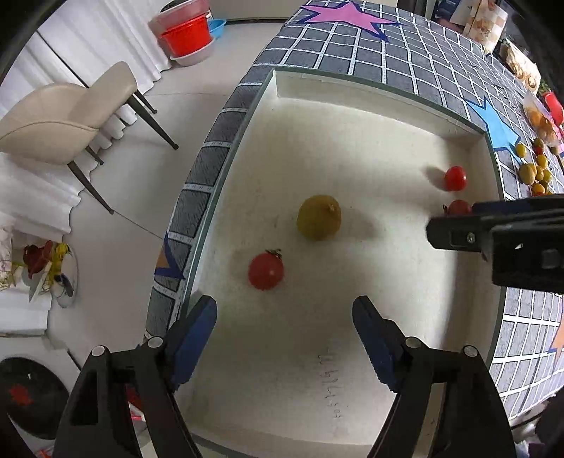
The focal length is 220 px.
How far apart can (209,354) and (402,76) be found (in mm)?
339

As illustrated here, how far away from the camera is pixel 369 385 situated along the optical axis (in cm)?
11.5

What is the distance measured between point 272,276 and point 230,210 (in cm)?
5.8

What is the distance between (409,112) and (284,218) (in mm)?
150

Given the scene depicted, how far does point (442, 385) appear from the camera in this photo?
106mm

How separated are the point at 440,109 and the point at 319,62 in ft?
0.475

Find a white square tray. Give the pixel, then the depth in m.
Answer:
(381, 99), 0.144 m

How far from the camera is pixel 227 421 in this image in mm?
115

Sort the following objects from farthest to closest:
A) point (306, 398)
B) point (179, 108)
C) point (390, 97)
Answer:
point (179, 108) > point (390, 97) > point (306, 398)

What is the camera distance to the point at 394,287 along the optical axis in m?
0.128

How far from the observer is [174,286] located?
0.146m

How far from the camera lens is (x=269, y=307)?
0.132 m

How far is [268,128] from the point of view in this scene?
0.164m

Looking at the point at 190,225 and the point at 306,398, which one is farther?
the point at 190,225

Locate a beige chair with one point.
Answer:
(67,116)

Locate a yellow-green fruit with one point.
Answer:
(319, 217)

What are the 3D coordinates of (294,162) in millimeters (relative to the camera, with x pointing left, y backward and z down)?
(-8, -154, -57)

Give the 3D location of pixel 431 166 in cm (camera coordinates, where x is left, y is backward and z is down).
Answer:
(-12.5, -14.5, -6.2)

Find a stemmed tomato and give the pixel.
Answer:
(265, 270)

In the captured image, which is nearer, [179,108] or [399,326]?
[399,326]

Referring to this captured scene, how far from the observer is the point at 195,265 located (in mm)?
115
